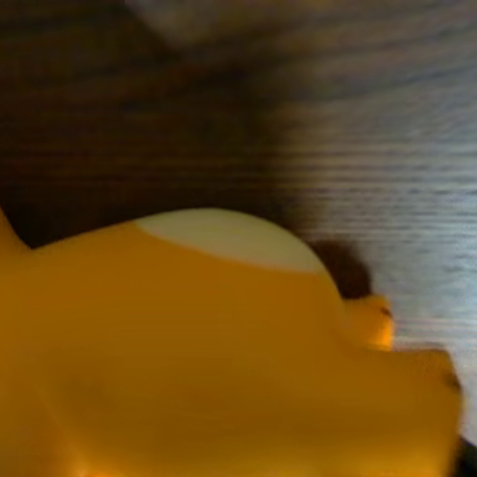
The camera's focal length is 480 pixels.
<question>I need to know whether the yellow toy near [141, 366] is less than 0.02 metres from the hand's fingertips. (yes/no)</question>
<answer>no</answer>
